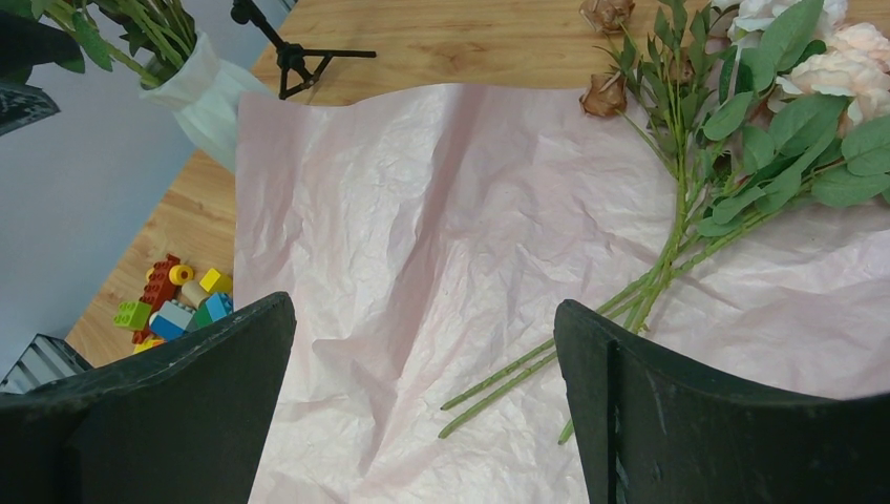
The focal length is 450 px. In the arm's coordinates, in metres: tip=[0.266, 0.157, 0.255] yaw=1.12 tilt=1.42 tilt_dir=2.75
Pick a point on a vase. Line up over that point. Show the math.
Vase: at (198, 93)
Spot straight below the gripper: (557, 419)
Error right in the picture: about -0.203 m
Error up in the picture: about 0.216 m
Picture right, in the arm's axes = (cos(yaw), sin(yaw)) = (cos(1.12), sin(1.12)) = (0.436, 0.900)
Picture up, in the arm's axes = (-sin(yaw), cos(yaw)) = (-0.900, 0.436)
Move = error right * picture right + error up * picture up = -0.203 * (0.436, 0.900) + 0.216 * (-0.900, 0.436) = (-0.283, -0.089) m
Goal = tip + move = (0.266, 0.157) + (-0.283, -0.089) = (-0.017, 0.068) m
Length of the move = sqrt((-0.283)^2 + (-0.089)^2) = 0.297 m
Lined up before moving (within 0.02 m)? 0.297 >= 0.02, so no
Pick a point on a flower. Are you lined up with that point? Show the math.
Flower: at (604, 100)
Spot straight below the gripper: (557, 419)
Error right in the picture: about 0.086 m
Error up in the picture: about 0.274 m
Picture right, in the arm's axes = (cos(yaw), sin(yaw)) = (cos(1.12), sin(1.12)) = (0.436, 0.900)
Picture up, in the arm's axes = (-sin(yaw), cos(yaw)) = (-0.900, 0.436)
Move = error right * picture right + error up * picture up = 0.086 * (0.436, 0.900) + 0.274 * (-0.900, 0.436) = (-0.209, 0.197) m
Goal = tip + move = (0.266, 0.157) + (-0.209, 0.197) = (0.057, 0.354) m
Length of the move = sqrt((-0.209)^2 + 0.197^2) = 0.287 m
Lined up (within 0.02 m)? 0.287 >= 0.02, so no
